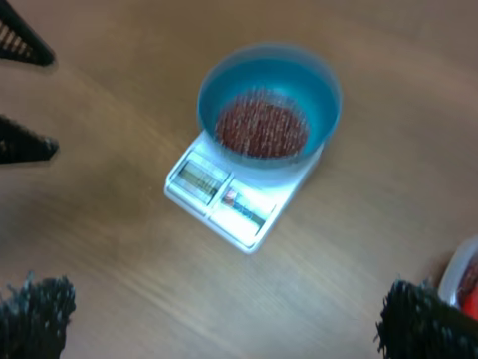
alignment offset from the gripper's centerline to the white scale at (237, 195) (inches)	right: 0.2; down: 4.9
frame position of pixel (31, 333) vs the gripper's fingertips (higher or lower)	lower
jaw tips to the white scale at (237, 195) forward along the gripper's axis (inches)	11.9
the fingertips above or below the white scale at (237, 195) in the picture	below
